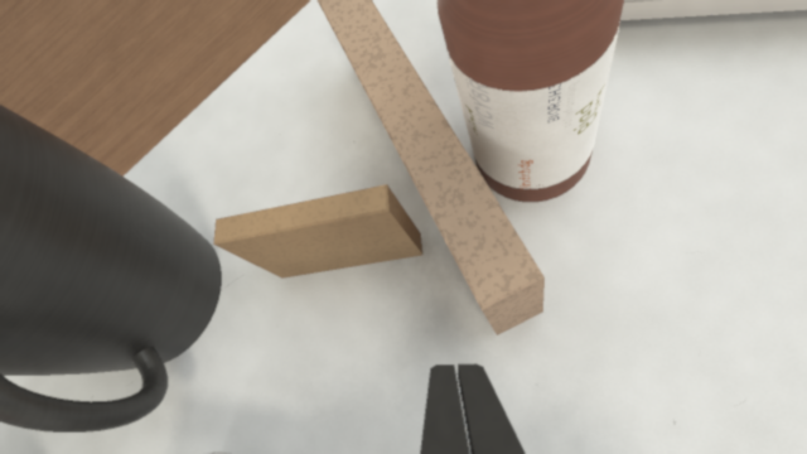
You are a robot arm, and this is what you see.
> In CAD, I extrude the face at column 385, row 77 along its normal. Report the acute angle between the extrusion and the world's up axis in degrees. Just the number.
0
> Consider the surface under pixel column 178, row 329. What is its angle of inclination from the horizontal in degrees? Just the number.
82
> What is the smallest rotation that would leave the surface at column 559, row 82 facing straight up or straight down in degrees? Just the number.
89
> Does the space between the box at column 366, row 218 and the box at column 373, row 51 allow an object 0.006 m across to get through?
yep
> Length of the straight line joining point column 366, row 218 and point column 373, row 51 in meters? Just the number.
0.072
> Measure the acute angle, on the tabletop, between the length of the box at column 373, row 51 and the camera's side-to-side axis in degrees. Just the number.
66
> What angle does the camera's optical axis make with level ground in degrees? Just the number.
64
